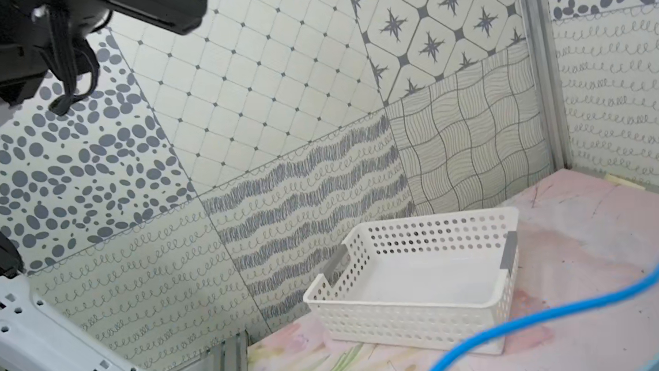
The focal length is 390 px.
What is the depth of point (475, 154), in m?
0.777
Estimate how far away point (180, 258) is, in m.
0.661
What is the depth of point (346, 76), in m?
0.658
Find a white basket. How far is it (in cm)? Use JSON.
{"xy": [417, 280], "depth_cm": 65.5}
